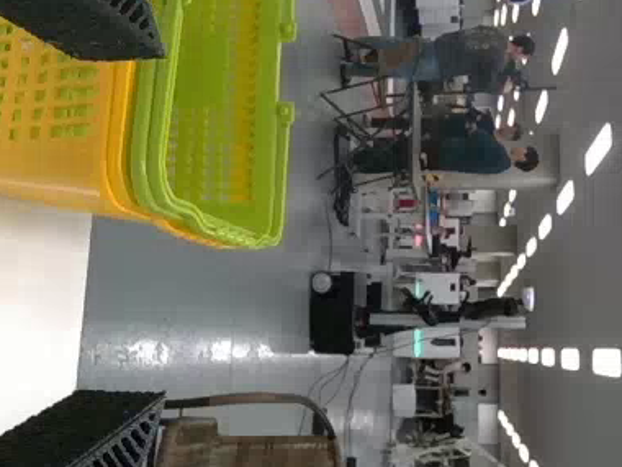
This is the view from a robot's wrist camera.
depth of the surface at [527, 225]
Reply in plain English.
8.66 m from the camera.
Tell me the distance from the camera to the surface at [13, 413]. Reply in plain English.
0.61 m.
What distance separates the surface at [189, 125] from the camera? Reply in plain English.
0.64 m from the camera.
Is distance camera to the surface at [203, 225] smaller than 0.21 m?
no
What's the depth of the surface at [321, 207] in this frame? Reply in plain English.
Estimated at 5.05 m.
